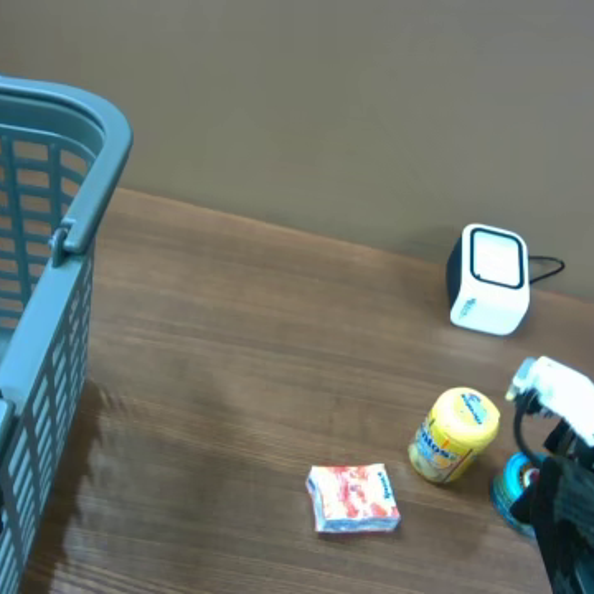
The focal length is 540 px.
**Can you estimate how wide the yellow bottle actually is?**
Roughly 5.3 cm

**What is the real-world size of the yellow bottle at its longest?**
Roughly 9.9 cm

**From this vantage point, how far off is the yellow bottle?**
Roughly 46.9 cm

